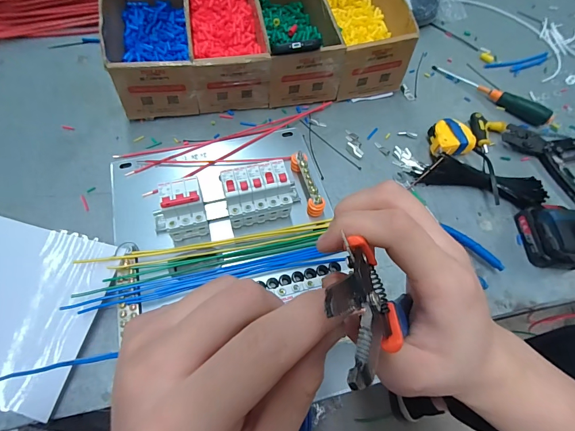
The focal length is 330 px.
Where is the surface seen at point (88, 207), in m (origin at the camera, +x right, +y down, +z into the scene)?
(-0.313, -0.012, 0.495)

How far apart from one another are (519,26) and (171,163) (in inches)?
35.00

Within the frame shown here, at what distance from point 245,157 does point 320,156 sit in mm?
130

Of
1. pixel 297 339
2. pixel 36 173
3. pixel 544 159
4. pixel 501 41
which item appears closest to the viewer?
pixel 297 339

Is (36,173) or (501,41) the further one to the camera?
(501,41)

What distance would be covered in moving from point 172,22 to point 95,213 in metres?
0.457

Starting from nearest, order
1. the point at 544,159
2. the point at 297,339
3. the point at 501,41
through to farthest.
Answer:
the point at 297,339 < the point at 544,159 < the point at 501,41

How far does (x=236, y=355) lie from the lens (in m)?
0.117

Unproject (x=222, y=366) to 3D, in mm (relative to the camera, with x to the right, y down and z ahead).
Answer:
(-23, 53, 116)

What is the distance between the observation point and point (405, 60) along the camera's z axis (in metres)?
0.604

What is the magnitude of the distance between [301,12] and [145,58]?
0.370 m

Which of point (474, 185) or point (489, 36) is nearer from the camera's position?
point (474, 185)

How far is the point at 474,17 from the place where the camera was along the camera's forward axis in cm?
81.7

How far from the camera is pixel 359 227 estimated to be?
16.9 cm

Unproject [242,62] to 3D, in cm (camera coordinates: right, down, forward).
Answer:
(-7.4, -24.7, 52.2)

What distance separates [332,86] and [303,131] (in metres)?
0.101

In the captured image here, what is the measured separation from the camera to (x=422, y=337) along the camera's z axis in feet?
0.602

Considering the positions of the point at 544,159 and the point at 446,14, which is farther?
the point at 446,14

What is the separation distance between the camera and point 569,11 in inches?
33.79

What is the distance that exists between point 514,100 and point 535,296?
0.381 metres

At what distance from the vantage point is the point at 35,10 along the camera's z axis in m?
0.684

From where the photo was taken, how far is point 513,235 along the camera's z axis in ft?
1.768

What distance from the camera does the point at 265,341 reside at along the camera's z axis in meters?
0.117
